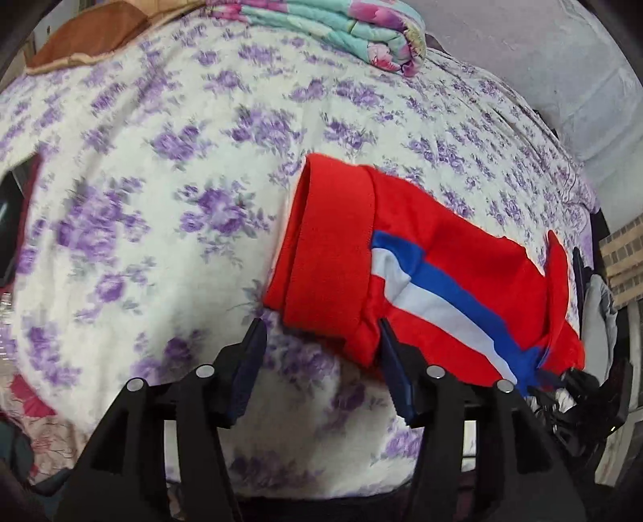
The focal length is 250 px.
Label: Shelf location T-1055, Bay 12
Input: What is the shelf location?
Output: T-1055
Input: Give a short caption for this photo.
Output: Folded garment on a floral sheet
Input: Need depth of the bed located at column 161, row 201 from the camera. (in centimeters)
Output: 13.7 centimeters
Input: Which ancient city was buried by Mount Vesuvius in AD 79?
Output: Pompeii was buried by the eruption of Mount Vesuvius in AD 79.
Input: More than 7.2 centimeters between the camera and the point located at column 402, row 257? Return a boolean.
Output: true
Input: Between the point at column 144, row 310 and the point at column 135, row 111, which is further from where the shot was taken?
Output: the point at column 135, row 111
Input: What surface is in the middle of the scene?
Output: It's a bed covered with a white sheet with purple flowers.
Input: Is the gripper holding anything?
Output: No, both black grippers look open and empty, though one is close to the red garment.
